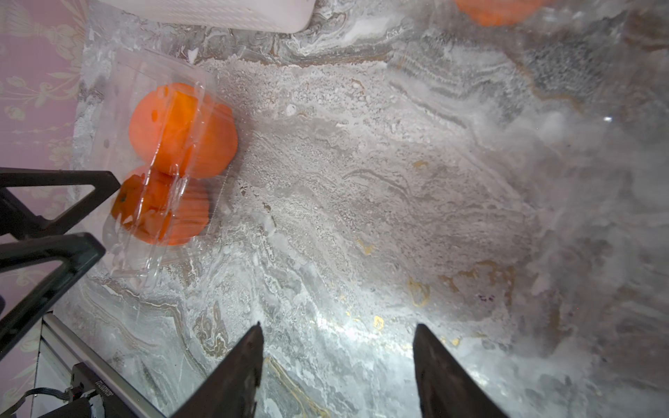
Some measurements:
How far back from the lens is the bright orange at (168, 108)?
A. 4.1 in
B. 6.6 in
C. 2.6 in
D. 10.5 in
B

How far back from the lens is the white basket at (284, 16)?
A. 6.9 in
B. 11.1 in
A

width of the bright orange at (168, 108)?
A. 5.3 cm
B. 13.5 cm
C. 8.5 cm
A

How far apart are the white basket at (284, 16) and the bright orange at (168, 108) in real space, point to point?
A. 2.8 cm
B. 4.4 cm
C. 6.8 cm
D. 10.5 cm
D

